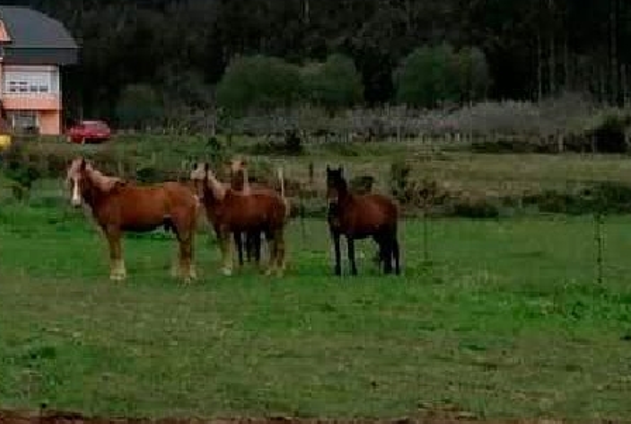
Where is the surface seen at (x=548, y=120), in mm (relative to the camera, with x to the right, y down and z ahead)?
(11406, -4480, 79958)

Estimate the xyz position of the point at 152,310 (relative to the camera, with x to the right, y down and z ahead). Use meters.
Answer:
(-2.12, 1.28, 21.07)

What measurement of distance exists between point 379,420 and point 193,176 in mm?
14422

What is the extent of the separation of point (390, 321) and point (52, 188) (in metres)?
29.8

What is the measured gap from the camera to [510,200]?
47.8 meters

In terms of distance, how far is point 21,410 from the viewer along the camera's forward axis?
44.6 ft

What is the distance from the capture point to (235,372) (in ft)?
52.3

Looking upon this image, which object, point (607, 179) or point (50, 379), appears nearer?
point (50, 379)

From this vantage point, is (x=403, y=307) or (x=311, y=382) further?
(x=403, y=307)

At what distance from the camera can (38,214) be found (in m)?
40.3

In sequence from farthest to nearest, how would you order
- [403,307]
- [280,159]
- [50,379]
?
[280,159]
[403,307]
[50,379]

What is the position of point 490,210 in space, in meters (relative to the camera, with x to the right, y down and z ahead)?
(4.99, -0.04, 46.44)

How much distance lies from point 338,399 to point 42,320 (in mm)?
6123

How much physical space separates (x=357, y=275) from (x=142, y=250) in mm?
6927

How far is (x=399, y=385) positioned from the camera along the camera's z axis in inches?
616

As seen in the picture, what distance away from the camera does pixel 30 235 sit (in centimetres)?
3553

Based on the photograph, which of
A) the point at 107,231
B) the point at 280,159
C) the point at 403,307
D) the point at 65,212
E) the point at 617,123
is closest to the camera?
the point at 403,307

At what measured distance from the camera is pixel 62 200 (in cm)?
4424

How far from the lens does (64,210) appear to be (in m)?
41.6

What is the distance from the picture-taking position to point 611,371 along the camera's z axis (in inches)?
671

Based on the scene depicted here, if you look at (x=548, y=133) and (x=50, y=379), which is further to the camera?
(x=548, y=133)

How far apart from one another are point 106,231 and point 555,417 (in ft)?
44.0

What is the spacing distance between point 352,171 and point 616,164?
12.9 meters
